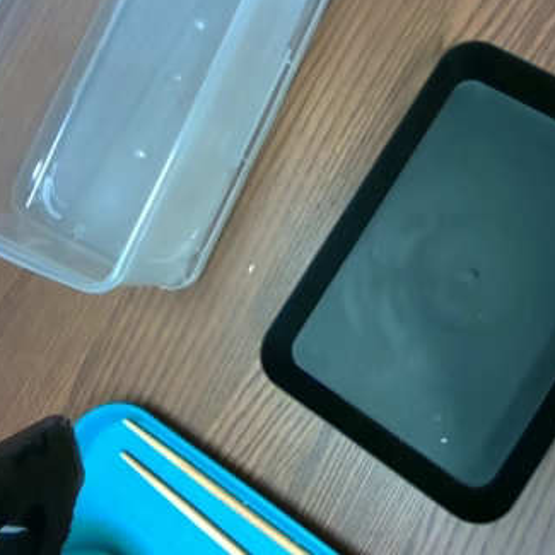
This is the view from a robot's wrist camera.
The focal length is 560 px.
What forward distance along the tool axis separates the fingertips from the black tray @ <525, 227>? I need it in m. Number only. 0.284
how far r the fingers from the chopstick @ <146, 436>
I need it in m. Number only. 0.369
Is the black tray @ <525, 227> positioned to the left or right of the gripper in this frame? right
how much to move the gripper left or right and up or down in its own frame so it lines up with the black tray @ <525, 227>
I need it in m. 0.126 to the right, then 0.078 down
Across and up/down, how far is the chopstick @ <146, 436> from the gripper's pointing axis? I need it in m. 0.148 to the left, then 0.232 down
